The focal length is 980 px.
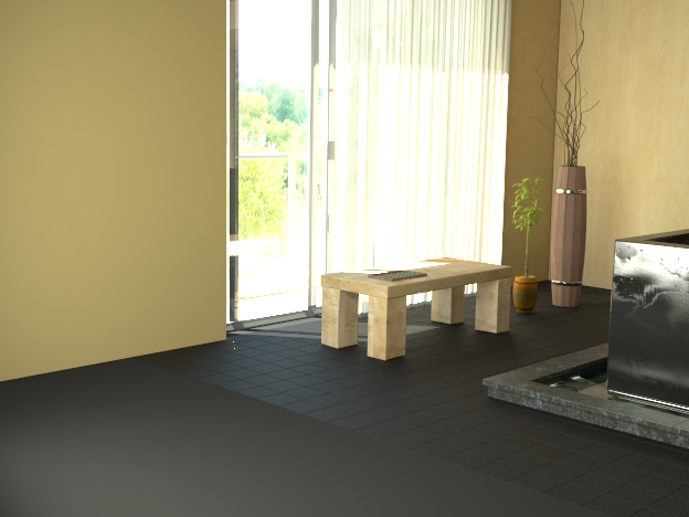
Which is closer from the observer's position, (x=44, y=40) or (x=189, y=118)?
(x=44, y=40)

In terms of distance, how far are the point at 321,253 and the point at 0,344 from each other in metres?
2.30

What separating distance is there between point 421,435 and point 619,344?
112 cm

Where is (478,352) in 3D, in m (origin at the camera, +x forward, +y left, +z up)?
(5.42, -0.74, -0.52)

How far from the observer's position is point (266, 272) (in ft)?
19.8

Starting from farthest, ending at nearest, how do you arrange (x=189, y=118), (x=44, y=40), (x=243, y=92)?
(x=243, y=92), (x=189, y=118), (x=44, y=40)

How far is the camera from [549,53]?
760 cm

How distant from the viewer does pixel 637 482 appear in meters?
3.51

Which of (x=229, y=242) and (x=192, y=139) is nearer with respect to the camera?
(x=192, y=139)

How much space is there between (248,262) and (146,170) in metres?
1.03

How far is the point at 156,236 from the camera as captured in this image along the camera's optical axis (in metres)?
5.23

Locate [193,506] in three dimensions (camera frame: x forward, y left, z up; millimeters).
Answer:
(3245, 496, -817)

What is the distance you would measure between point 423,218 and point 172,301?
6.75 feet

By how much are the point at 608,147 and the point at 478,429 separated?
398 centimetres

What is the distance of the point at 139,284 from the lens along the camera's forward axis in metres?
5.19

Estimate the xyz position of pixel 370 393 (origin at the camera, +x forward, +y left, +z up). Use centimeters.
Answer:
(458, -12, -63)

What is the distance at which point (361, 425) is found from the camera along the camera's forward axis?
4.11m

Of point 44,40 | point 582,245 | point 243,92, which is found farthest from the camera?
point 582,245

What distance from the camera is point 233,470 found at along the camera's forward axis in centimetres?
358

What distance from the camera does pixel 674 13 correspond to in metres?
6.97

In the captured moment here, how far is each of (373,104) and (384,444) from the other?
291 centimetres

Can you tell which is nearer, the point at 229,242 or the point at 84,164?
the point at 84,164

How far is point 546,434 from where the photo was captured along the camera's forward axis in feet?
13.2
